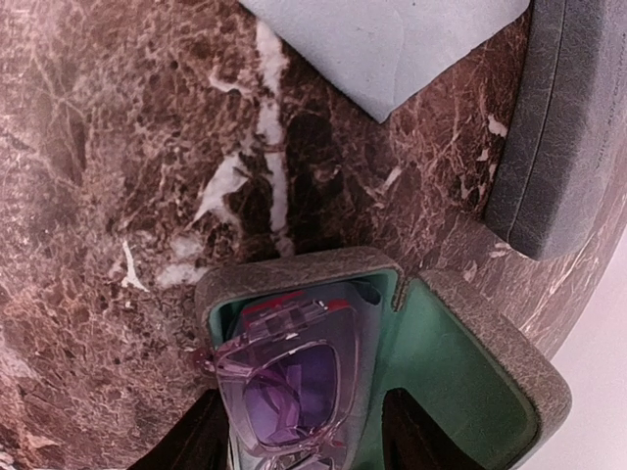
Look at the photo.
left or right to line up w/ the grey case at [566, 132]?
right
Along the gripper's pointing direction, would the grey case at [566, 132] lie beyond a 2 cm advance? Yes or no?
yes
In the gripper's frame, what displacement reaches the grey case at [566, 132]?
9.8 cm to the right, 8.1 cm up, 4.2 cm forward
